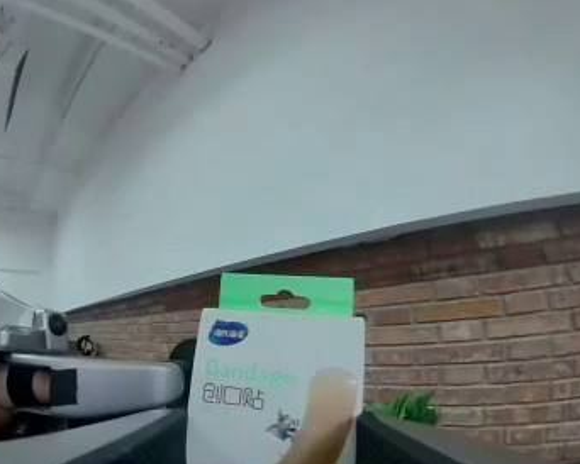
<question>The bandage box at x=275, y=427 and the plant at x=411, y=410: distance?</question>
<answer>20.1 in</answer>
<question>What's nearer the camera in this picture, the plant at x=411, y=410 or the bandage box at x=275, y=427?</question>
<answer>the bandage box</answer>
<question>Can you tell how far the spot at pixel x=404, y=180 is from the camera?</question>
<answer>25.2 in</answer>
